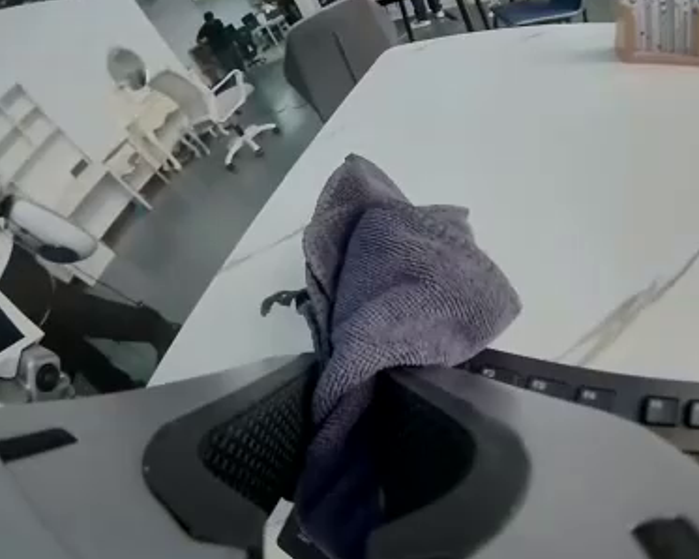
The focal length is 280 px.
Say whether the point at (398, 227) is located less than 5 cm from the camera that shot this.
no
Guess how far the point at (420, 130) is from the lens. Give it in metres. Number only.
0.240
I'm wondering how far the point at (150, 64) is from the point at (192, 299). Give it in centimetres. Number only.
300.3
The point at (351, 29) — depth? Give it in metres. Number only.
0.673
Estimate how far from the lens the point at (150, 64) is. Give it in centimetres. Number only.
224.3
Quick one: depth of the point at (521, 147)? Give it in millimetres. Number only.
182
